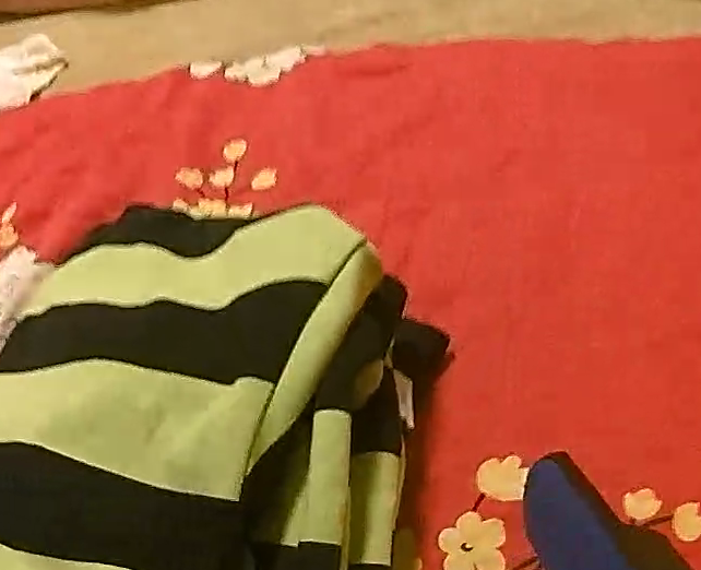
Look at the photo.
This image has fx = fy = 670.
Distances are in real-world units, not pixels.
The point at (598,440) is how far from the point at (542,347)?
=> Approx. 5.4 centimeters
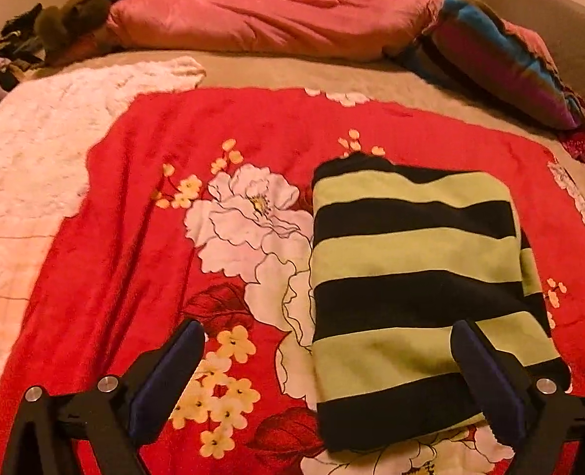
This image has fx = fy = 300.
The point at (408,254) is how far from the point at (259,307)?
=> Approx. 12.4 centimeters
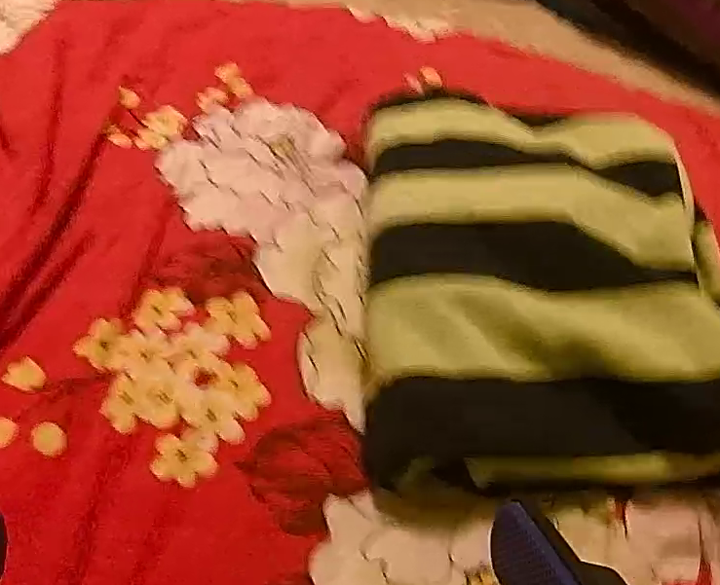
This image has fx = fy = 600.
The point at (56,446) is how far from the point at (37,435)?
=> Approx. 0.9 centimeters
